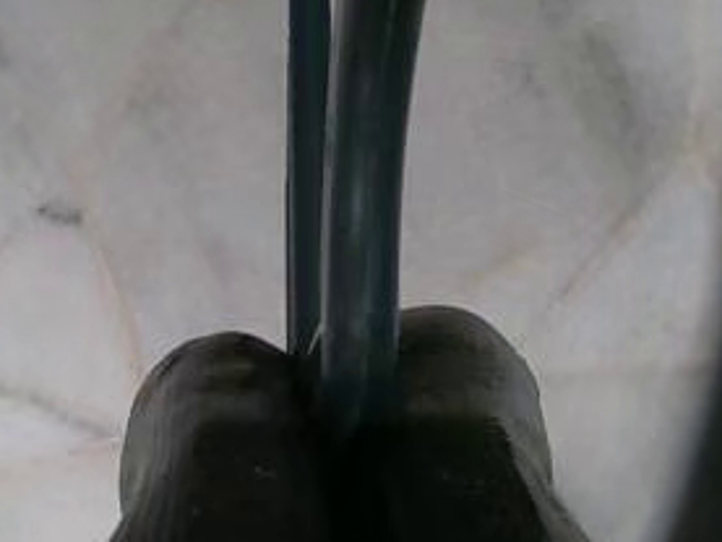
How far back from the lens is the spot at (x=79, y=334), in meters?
0.693 m

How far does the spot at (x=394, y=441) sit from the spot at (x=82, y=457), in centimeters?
65.1 cm

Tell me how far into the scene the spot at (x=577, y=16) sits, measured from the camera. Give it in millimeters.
708 mm

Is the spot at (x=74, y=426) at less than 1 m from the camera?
Yes

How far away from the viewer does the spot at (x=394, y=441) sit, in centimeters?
7.2 cm

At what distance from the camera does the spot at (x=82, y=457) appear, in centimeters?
68.4 cm

